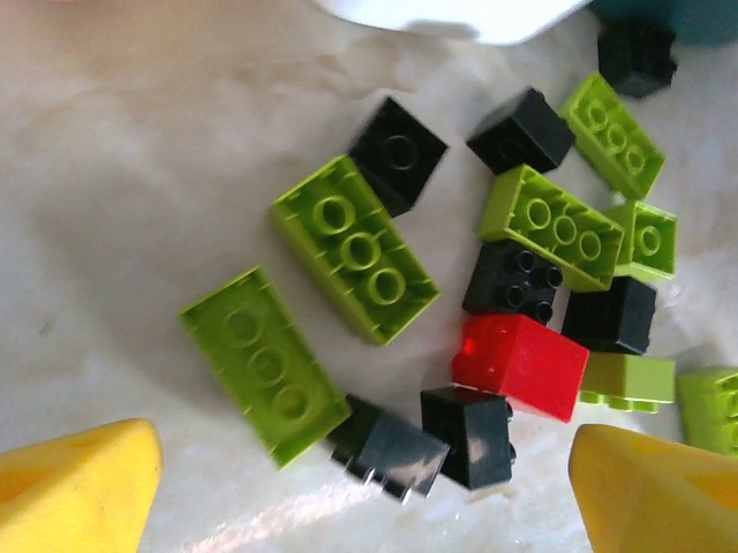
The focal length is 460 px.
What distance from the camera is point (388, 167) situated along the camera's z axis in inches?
6.61

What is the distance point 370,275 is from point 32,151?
119mm

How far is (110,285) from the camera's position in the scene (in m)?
0.151

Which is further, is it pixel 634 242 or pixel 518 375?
pixel 634 242

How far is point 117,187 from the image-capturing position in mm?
154

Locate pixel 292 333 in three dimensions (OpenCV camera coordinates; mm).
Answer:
(-24, 19, 160)

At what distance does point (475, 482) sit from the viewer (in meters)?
0.160

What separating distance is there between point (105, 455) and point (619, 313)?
19.7cm

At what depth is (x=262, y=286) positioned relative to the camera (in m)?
0.157

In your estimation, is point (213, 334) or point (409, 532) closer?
point (213, 334)

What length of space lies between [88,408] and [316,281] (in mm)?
88

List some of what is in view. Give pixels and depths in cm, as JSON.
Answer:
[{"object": "single red brick", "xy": [519, 362], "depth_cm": 17.1}]

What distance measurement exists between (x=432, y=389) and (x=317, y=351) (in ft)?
0.172

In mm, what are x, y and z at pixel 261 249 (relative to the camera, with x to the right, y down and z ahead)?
(-38, -12, 171)

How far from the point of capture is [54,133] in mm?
148

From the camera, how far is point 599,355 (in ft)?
0.672

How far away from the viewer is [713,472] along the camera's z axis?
0.232 feet

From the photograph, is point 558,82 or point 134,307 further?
point 558,82
